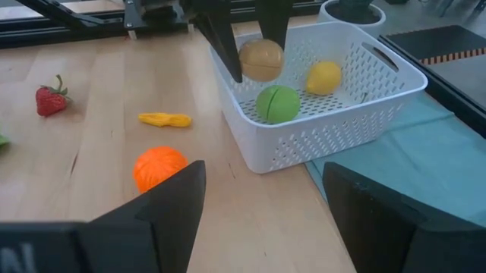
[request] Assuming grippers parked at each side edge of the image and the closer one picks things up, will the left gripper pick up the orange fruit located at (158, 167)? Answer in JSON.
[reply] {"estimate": "yes"}
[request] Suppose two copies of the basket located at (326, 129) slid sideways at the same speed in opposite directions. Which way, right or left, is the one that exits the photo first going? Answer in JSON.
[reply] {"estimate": "right"}
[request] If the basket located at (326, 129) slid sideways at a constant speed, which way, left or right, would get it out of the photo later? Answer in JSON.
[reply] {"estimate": "left"}
